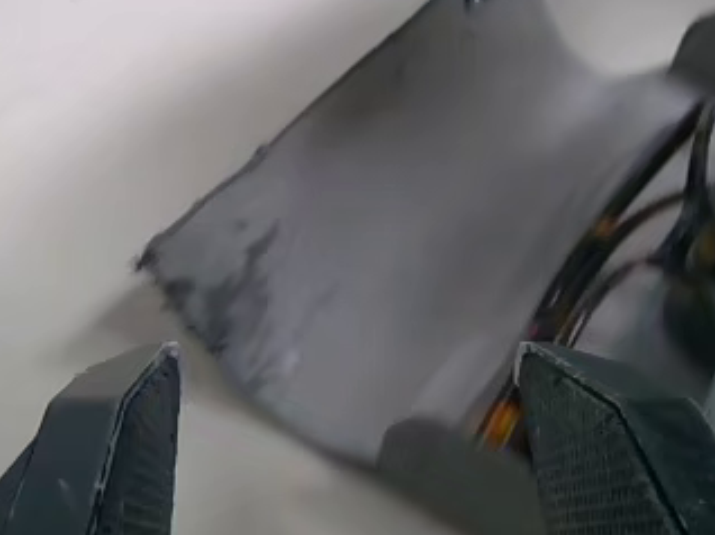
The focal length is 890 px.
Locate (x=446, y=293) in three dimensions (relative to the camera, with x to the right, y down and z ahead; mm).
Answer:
(20, 6, 209)

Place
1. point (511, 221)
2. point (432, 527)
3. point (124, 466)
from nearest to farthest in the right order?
1. point (124, 466)
2. point (432, 527)
3. point (511, 221)

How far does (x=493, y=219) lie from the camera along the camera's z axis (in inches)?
8.87

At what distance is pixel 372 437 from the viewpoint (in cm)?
18.1

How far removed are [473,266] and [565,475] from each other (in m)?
0.12

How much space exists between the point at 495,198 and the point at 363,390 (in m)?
0.07

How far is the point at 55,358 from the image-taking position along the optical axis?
0.645 ft

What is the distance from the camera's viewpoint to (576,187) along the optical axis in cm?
23.2

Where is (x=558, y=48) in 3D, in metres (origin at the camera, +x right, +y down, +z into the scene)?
(0.058, -0.063, 0.267)

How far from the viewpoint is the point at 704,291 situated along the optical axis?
0.18 metres

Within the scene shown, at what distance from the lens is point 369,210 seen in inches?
8.74

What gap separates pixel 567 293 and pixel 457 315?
25mm

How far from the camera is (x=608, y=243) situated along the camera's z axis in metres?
0.21

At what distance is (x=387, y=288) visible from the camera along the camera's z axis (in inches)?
8.24

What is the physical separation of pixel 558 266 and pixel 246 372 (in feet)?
0.26

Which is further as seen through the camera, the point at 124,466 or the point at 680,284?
the point at 680,284

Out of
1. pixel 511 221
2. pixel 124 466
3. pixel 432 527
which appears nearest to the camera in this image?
pixel 124 466

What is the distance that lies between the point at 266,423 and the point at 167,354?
8.4 centimetres

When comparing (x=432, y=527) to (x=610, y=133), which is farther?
(x=610, y=133)

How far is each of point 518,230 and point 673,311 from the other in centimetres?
5.0

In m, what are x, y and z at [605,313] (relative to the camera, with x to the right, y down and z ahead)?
(0.051, 0.010, 0.191)

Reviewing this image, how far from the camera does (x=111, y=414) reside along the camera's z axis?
0.249ft
